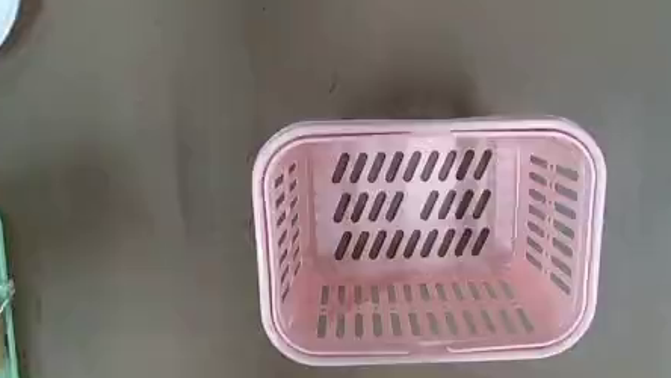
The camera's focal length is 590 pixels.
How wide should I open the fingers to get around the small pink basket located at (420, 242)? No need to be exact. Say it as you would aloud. Nineteen centimetres.
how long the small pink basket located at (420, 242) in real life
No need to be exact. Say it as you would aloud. Twenty-seven centimetres.
